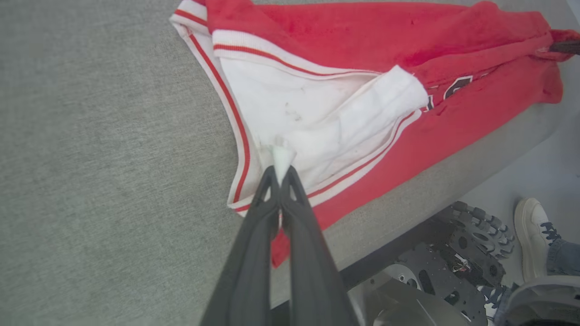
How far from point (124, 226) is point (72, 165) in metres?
0.050

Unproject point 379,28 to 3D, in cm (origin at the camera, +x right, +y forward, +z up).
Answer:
(8.2, 20.3, 11.7)

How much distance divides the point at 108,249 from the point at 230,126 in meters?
0.111

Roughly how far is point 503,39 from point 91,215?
42.1 centimetres

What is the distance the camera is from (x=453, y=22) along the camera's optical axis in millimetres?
221

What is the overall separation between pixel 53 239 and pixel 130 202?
0.049m

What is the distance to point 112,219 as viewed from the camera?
138mm

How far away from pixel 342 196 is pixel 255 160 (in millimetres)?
77

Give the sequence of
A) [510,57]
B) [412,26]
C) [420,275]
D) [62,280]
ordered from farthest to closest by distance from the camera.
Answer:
1. [420,275]
2. [510,57]
3. [412,26]
4. [62,280]

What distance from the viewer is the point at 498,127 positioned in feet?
0.806

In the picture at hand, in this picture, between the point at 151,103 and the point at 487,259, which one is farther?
the point at 487,259

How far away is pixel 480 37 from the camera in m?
0.234

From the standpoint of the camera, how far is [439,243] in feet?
1.486

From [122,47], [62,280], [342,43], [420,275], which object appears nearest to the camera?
[62,280]

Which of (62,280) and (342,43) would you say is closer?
(62,280)

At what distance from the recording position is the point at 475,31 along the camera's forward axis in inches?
9.05

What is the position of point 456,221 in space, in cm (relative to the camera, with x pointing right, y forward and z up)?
(35.5, 46.7, -14.2)

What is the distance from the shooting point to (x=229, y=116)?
0.533ft

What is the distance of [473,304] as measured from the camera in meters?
0.433

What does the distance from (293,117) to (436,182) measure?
0.169 metres

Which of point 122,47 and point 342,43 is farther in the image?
point 342,43

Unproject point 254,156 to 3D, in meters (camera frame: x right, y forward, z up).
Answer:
(-0.026, 0.161, -0.001)

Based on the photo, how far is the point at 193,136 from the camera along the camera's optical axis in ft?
0.511
